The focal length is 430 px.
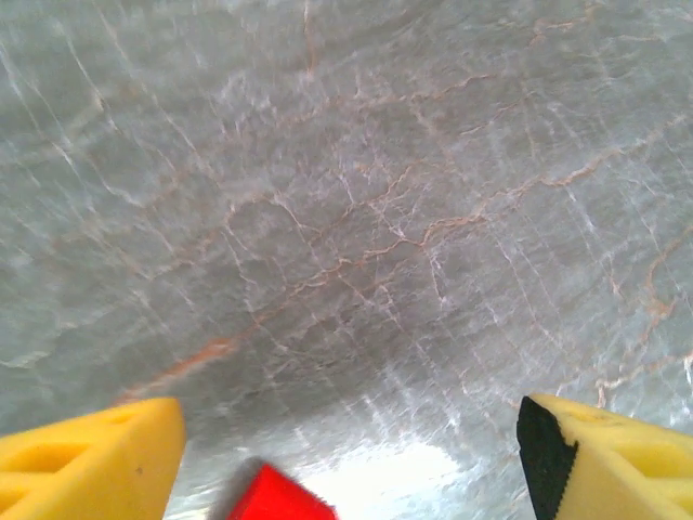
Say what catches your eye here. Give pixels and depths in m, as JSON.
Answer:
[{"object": "glossy red lego", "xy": [273, 501], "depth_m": 0.137}]

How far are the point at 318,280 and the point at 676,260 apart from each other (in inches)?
6.63

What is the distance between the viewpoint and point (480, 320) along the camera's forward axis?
0.170 m

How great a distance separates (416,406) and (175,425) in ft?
0.311

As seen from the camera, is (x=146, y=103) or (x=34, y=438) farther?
(x=146, y=103)

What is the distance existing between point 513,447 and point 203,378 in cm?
12.2

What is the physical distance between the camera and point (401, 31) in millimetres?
177

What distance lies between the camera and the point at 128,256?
0.471ft

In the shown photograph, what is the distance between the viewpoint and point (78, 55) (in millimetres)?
147

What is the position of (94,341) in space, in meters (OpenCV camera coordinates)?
(-0.081, 0.026, 0.138)

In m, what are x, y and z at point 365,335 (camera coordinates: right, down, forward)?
(0.009, 0.028, 0.159)

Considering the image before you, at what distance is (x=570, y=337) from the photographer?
0.585 feet

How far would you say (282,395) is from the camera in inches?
5.89

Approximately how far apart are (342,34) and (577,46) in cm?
11.3

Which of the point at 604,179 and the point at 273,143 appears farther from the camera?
the point at 604,179

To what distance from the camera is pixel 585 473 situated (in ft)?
0.224

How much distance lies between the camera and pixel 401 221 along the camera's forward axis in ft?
0.549

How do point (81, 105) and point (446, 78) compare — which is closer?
point (81, 105)
